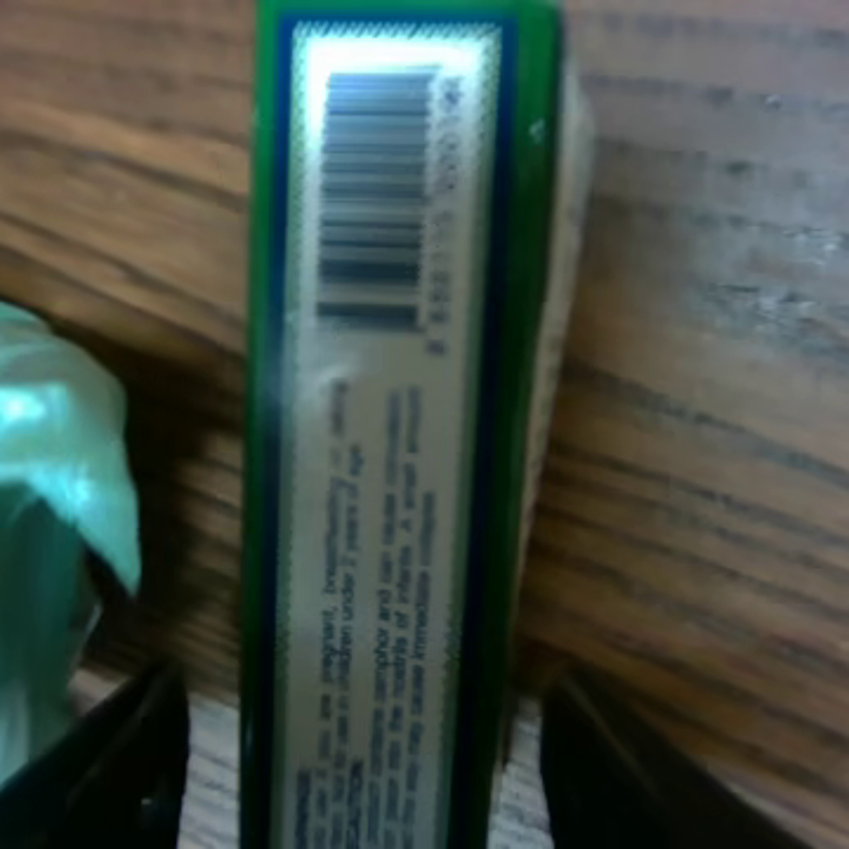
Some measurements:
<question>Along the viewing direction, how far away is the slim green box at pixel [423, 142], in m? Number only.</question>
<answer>0.065</answer>
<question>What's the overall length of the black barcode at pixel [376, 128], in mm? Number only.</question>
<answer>22</answer>
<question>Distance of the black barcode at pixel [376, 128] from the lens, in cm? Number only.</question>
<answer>6.6</answer>
